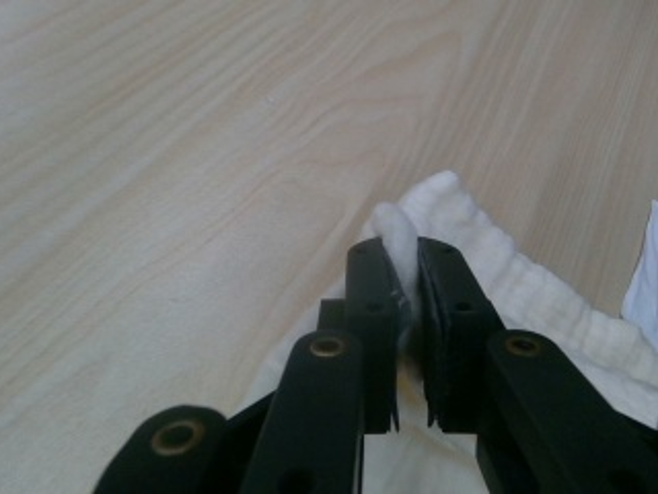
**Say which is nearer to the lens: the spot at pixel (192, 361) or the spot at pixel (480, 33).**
The spot at pixel (192, 361)

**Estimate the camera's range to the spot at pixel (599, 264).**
About 18.5 centimeters

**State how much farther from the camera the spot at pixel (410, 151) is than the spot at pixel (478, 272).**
About 2.7 centimeters

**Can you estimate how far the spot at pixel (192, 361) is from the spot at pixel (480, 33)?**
About 21.0 centimeters

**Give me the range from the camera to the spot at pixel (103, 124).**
About 15.1 centimeters

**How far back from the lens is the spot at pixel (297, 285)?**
About 14.6 centimeters

